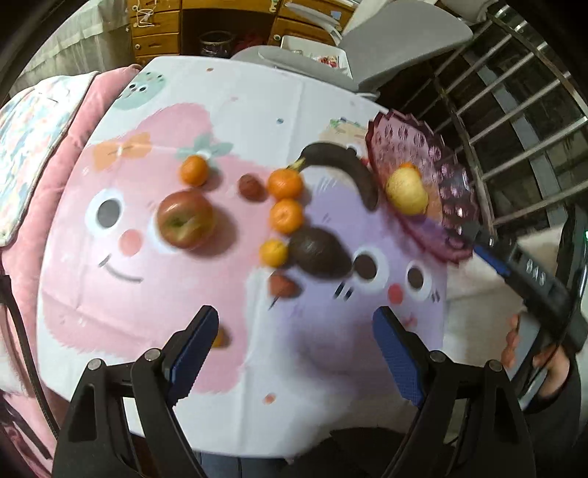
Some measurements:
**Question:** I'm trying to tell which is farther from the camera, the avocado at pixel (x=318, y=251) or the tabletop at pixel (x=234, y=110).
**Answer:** The tabletop

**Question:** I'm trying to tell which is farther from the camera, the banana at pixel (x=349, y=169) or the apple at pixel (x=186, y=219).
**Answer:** The banana

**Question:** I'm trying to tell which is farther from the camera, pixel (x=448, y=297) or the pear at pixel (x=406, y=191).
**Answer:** Pixel (x=448, y=297)

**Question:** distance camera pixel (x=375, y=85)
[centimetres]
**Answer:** 46.7 centimetres

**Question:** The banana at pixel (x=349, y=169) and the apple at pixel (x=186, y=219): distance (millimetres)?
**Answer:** 236 millimetres

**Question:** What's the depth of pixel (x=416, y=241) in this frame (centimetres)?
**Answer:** 25.6 centimetres

